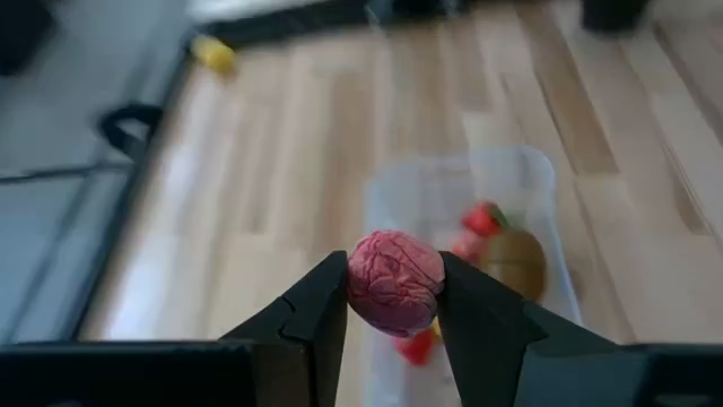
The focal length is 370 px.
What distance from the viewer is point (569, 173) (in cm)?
34.2

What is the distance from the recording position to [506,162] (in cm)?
36.4

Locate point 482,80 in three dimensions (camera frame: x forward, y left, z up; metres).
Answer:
(0.424, -0.138, 0.147)

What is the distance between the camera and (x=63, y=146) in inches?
77.52

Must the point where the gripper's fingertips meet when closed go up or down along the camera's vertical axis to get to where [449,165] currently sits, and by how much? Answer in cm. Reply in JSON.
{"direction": "up", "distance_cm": 6.2}

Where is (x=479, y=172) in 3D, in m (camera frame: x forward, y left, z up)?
(0.365, -0.115, 0.035)

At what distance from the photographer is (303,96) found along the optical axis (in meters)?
0.481

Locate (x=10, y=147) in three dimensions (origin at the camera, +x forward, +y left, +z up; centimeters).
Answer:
(208.2, 203.2, 34.4)

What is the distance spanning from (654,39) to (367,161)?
1.125 feet

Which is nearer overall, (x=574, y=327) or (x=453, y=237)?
(x=574, y=327)

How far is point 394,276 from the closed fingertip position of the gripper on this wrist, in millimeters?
19

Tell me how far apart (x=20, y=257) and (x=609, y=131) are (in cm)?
221.1

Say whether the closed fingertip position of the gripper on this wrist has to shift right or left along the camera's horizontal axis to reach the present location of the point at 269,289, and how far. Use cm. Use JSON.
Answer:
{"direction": "left", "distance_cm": 10.2}

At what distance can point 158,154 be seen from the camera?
48.8cm

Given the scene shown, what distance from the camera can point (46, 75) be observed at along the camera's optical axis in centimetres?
240.1

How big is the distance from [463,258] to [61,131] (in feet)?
8.350

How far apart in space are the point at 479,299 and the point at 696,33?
50.1 centimetres

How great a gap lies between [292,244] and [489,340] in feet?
1.044

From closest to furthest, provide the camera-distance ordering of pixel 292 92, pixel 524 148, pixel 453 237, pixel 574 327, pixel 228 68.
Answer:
1. pixel 574 327
2. pixel 453 237
3. pixel 524 148
4. pixel 292 92
5. pixel 228 68

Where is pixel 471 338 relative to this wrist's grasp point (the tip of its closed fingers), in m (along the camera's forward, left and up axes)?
(-0.031, -0.013, -0.009)

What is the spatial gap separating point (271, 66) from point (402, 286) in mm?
513

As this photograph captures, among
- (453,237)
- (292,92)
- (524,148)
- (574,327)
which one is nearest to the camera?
(574,327)

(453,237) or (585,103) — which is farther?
(585,103)

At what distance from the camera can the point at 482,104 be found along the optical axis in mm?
407

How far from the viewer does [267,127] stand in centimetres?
46.8

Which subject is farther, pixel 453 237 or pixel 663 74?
pixel 663 74

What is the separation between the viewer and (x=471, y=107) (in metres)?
0.408
